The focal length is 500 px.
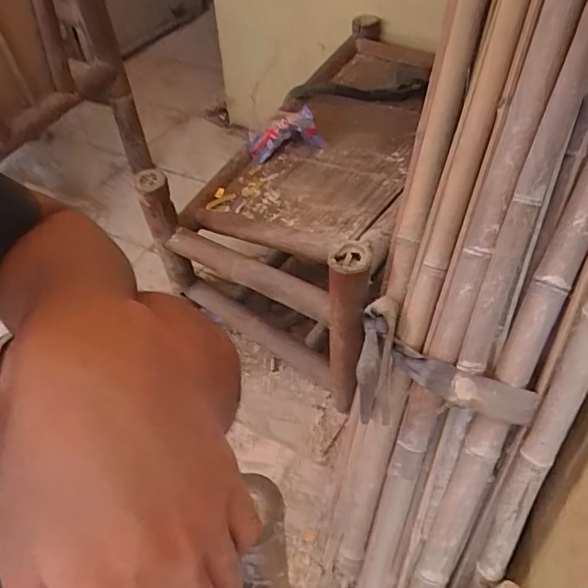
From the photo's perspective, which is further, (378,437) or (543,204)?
(378,437)

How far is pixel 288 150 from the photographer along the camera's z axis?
3.392 feet

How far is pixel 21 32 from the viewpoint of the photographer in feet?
3.688

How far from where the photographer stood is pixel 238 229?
3.029 ft

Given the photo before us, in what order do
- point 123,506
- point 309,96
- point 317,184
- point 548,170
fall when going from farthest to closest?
point 309,96, point 317,184, point 548,170, point 123,506

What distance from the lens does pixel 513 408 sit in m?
0.618

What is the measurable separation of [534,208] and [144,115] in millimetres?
1628

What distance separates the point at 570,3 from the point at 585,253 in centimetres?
25.4

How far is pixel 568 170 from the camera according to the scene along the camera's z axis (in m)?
0.577

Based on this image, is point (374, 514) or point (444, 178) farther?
point (374, 514)

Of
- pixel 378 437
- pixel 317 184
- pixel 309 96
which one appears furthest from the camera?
pixel 309 96

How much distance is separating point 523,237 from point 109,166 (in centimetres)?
151.0

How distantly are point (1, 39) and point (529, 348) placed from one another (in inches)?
47.70

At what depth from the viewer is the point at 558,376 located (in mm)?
567

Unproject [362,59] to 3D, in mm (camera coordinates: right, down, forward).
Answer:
(162, -557, 1196)

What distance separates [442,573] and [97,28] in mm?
1473

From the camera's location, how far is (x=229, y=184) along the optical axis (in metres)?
1.032

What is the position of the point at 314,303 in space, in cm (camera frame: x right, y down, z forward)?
(3.3, 1.6, 81.6)

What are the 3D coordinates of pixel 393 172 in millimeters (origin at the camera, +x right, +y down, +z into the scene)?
(177, -218, 903)

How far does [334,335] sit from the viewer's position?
83.5 cm

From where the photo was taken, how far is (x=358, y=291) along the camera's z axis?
0.747 meters

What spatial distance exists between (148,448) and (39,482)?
33mm

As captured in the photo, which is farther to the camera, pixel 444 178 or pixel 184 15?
pixel 184 15
